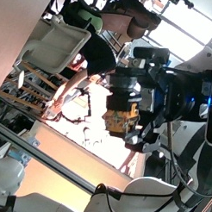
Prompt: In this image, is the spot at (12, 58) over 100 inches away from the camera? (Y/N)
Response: N

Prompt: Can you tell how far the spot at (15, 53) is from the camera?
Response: approx. 149.9 centimetres

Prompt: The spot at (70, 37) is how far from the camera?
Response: approx. 228.4 centimetres

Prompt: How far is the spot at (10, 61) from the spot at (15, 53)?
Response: approx. 4.6 centimetres

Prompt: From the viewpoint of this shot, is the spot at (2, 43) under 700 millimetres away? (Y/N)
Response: N

